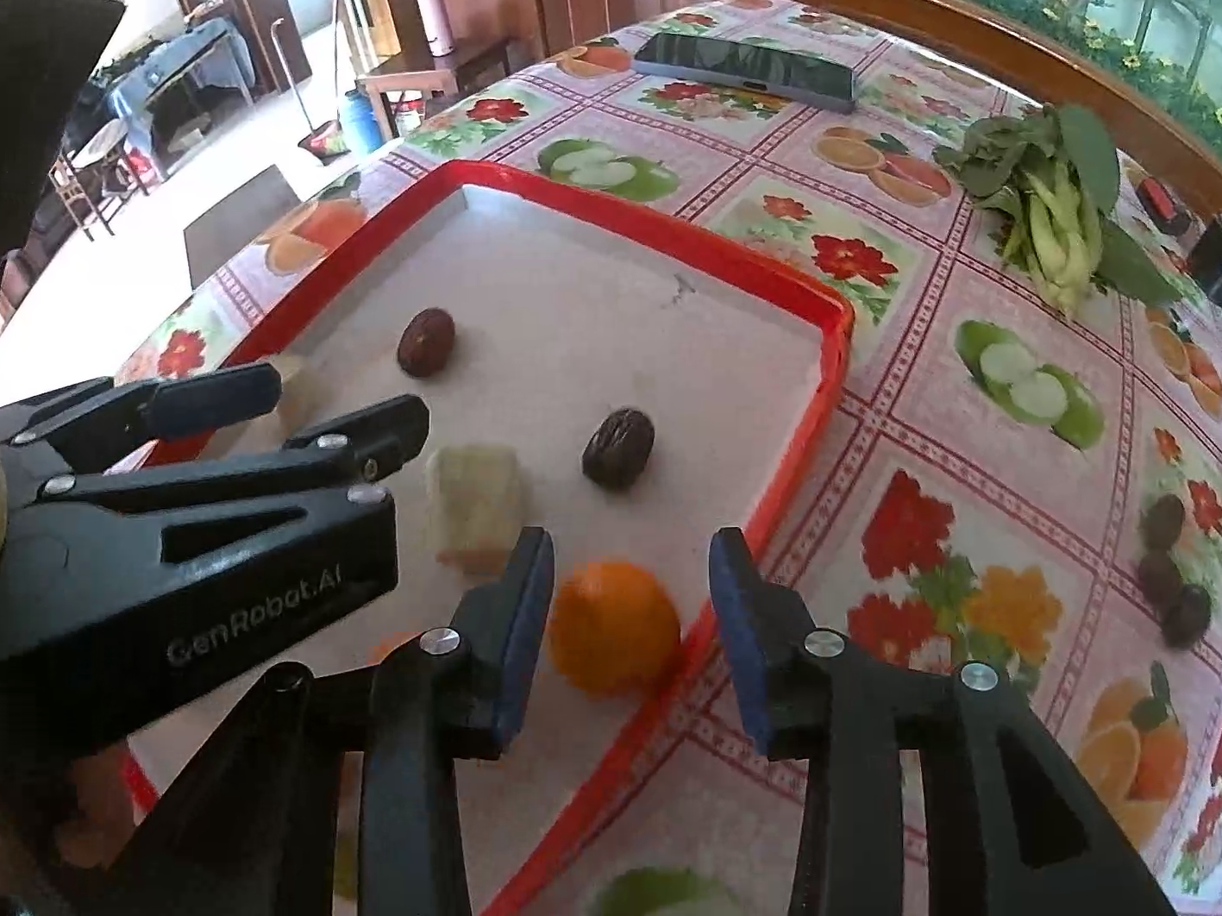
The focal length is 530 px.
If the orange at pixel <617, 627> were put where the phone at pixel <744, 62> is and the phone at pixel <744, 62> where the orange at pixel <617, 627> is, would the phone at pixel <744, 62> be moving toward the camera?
Yes.
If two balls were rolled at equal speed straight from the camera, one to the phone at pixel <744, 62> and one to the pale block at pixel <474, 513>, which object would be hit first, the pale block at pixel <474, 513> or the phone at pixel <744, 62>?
The pale block.
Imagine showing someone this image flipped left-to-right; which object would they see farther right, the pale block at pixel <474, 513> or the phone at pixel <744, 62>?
The pale block.
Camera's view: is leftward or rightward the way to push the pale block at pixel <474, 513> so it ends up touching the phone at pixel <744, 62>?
Rightward.
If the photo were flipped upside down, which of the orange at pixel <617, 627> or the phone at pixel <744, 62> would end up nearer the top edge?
The orange.
